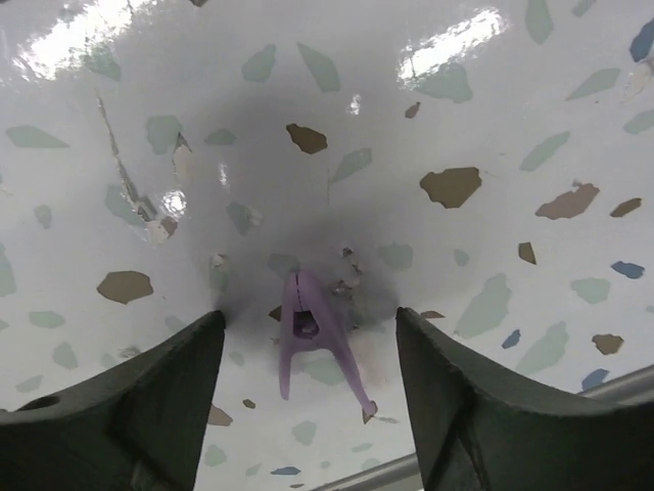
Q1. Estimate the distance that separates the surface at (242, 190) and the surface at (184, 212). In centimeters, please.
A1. 2.0 cm.

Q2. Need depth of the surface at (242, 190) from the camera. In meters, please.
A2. 0.122 m.

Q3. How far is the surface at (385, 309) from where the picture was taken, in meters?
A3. 0.156 m.

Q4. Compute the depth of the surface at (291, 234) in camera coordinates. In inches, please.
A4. 5.2 in.

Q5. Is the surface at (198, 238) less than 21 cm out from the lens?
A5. Yes.

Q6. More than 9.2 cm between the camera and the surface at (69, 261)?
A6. Yes.

